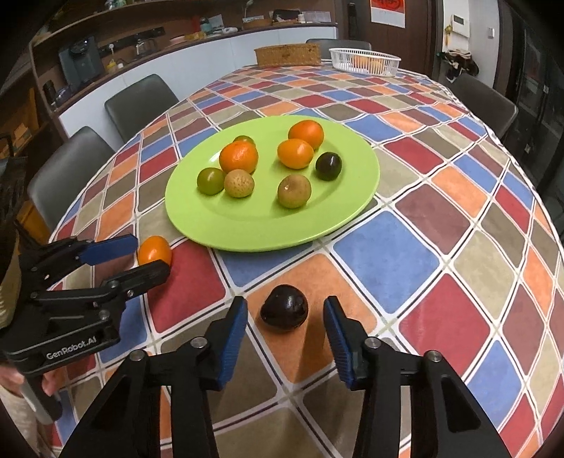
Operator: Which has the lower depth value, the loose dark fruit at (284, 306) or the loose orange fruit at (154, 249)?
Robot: The loose dark fruit
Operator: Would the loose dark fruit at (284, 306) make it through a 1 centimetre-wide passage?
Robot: No
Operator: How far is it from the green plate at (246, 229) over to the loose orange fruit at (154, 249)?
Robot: 77 millimetres
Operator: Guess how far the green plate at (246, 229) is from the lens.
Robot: 162 millimetres
